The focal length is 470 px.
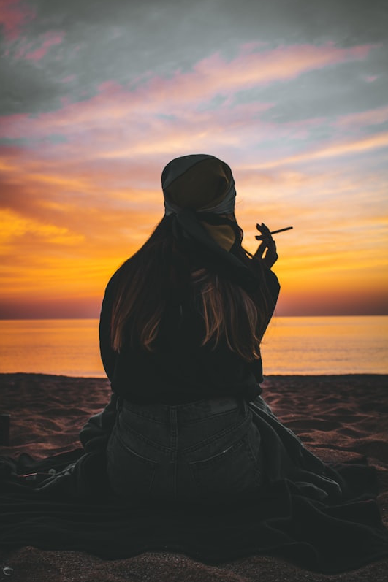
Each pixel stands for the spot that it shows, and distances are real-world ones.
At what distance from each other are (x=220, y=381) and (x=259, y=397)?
1.74 ft

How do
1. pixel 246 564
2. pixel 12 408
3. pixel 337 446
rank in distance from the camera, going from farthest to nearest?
pixel 12 408 → pixel 337 446 → pixel 246 564

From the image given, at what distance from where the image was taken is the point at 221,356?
2.17 meters

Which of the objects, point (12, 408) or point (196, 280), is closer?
point (196, 280)

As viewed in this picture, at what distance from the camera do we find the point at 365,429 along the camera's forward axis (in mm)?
4570

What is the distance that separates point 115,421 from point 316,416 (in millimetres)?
3331

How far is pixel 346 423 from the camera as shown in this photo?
191 inches

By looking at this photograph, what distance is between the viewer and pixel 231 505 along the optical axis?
7.29 ft

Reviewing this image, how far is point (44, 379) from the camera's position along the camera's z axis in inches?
373

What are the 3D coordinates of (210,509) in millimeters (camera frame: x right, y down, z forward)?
(76, 1032, 2207)

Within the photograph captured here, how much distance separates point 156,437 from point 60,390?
19.2 ft

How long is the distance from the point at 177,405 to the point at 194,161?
3.96 ft

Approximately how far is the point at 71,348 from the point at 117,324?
1028 inches

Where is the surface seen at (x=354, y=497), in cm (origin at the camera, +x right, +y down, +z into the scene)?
(91, 117, 263)

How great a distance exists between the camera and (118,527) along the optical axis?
2.15m

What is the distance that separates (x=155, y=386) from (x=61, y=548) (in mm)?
792

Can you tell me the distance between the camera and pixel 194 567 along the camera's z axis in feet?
6.02

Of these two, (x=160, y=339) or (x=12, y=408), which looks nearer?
(x=160, y=339)

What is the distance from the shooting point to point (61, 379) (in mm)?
9404

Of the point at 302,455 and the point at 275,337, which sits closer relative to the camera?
the point at 302,455

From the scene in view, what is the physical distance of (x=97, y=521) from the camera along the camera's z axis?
2250mm

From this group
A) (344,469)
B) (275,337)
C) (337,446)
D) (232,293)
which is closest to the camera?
(232,293)

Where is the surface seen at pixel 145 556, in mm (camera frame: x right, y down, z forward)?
(-200, 1102, 1935)
